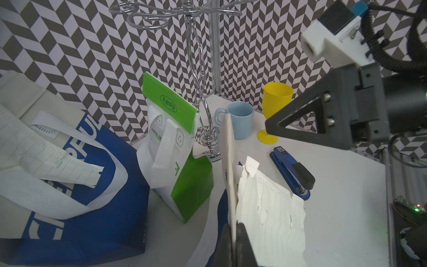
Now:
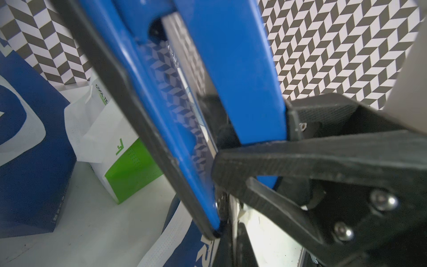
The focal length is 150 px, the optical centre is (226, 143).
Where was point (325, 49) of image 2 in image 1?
hidden
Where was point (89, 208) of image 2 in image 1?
[164, 231]
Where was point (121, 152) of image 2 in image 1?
[178, 172]
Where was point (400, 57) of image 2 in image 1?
out of view
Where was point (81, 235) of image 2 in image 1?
[164, 254]
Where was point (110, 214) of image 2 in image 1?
[180, 233]
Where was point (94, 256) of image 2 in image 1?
out of view
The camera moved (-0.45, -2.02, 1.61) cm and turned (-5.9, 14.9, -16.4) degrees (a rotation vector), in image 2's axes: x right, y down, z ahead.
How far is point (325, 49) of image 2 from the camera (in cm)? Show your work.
Match in image 1: hidden, so can't triangulate
Depth by eye ≈ 43.1 cm
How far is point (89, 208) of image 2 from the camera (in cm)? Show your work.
Match in image 1: (164, 231)
Lens distortion: small, but non-square pixels can throw off triangulation
Depth by eye ≈ 27.5 cm
